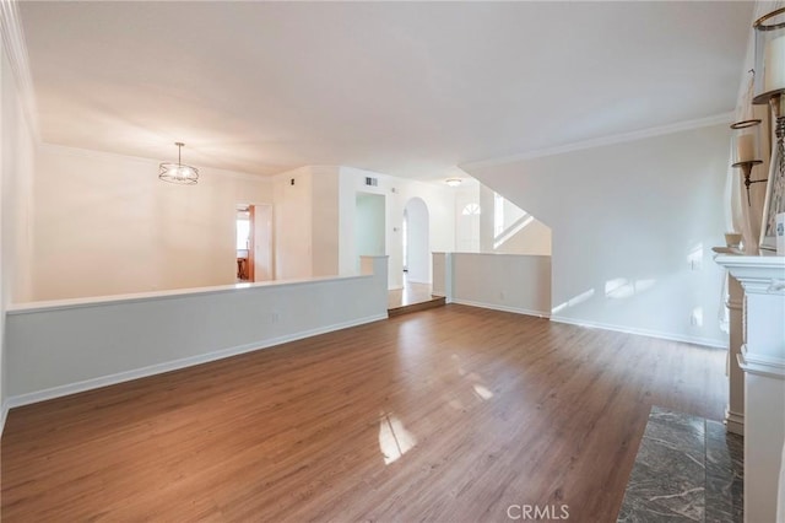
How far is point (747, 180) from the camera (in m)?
2.150
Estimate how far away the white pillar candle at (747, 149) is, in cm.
212.3
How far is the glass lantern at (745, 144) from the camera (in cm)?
212.3
